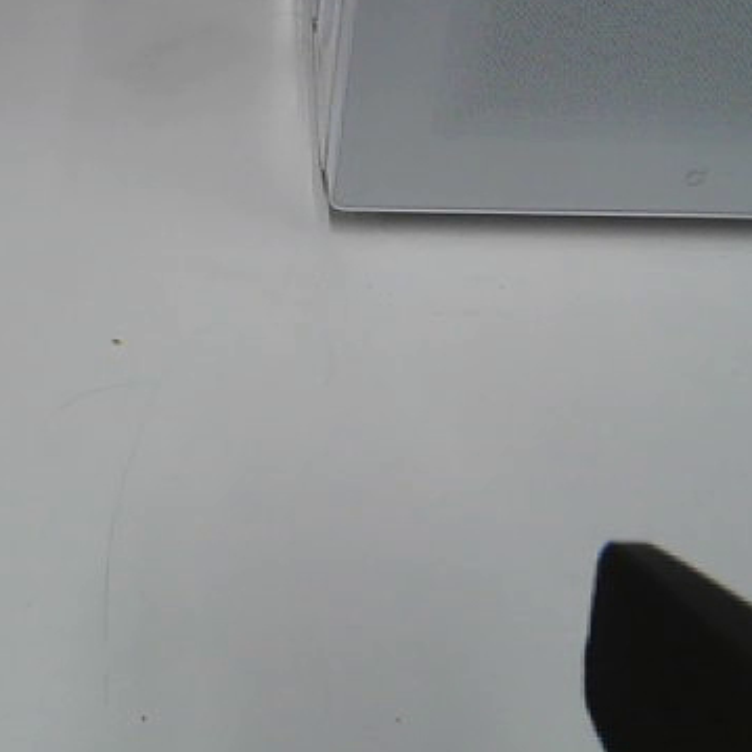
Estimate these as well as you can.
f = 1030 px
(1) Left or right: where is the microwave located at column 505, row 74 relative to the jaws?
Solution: right
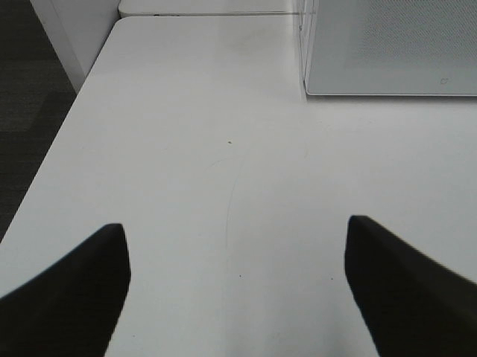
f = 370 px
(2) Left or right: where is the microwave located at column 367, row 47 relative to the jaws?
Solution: right
